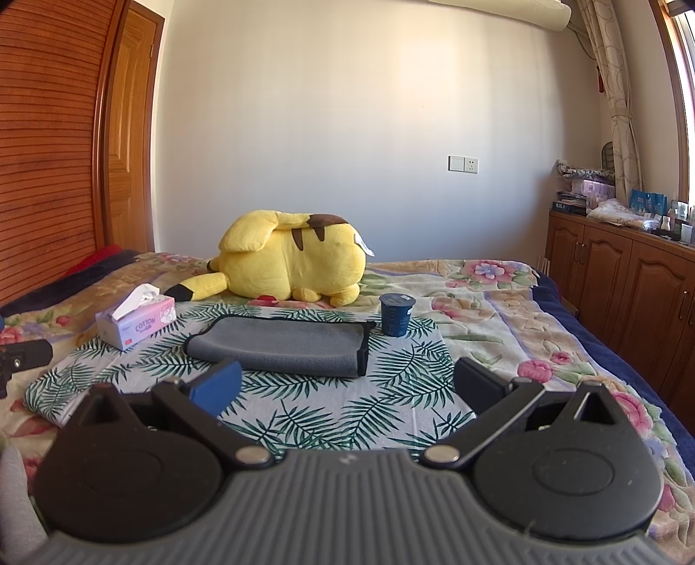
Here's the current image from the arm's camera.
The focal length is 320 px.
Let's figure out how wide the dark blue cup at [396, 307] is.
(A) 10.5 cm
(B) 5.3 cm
(B) 5.3 cm
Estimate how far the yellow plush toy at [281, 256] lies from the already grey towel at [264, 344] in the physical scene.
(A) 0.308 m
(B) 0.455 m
(A) 0.308 m
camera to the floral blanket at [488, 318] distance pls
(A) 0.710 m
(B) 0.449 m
(A) 0.710 m
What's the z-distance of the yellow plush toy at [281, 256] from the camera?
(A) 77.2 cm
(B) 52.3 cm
(A) 77.2 cm
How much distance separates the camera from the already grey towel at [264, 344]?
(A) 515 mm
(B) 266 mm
(A) 515 mm
